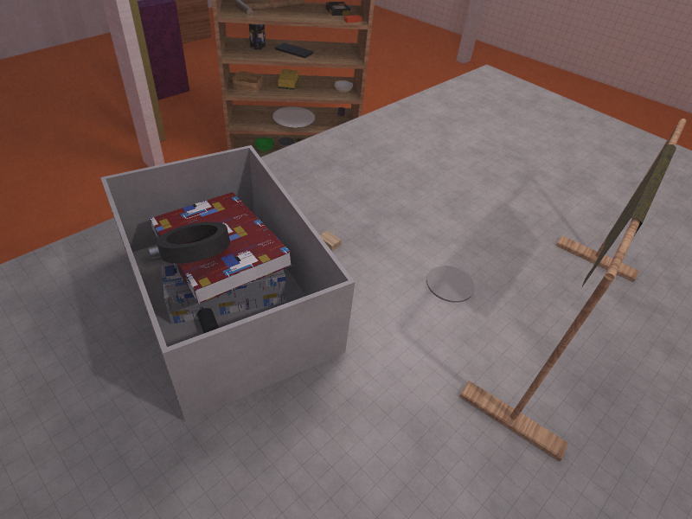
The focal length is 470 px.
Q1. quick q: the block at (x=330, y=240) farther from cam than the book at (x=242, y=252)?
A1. yes

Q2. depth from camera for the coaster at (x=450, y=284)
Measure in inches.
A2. around 35.3 in

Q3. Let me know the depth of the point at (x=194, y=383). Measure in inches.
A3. around 24.4 in

